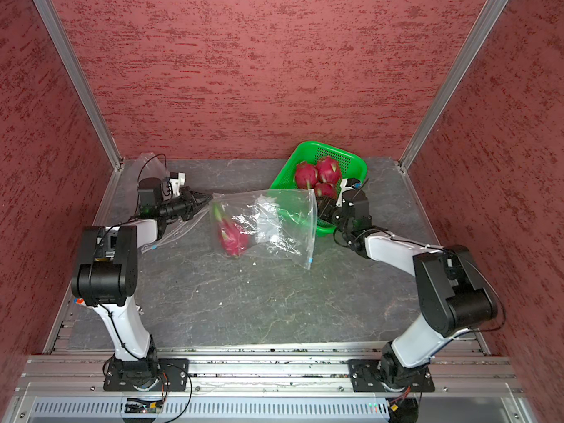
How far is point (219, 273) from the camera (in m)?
0.932
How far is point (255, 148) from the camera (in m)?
1.222
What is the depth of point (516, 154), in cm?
75.6
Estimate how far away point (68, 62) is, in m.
0.920
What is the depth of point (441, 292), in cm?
47.8
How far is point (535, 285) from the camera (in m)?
0.707
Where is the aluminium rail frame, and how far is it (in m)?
(493, 387), 0.748 m
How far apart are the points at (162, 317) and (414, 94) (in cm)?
107.5
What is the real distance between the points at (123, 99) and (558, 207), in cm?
123.1
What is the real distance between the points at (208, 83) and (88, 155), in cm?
49.8
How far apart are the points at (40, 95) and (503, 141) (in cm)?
124.5
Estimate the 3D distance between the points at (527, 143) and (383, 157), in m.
0.536
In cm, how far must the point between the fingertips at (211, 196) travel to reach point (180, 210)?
11.7
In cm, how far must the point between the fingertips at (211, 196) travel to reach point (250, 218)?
15.0
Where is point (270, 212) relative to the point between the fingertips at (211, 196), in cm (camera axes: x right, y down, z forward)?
17.5, 4.2, -8.2
